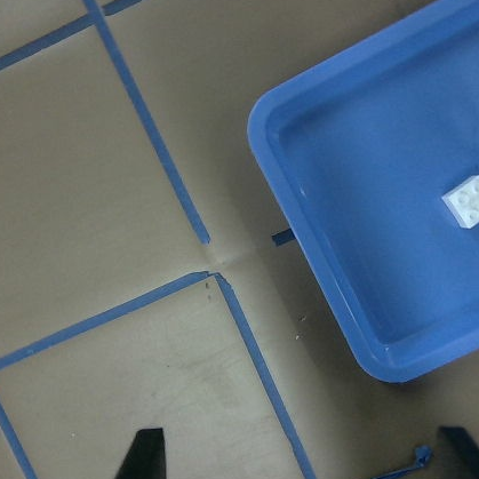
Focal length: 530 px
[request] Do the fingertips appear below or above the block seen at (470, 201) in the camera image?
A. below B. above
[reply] A
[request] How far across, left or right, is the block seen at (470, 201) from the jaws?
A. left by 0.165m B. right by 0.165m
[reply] B
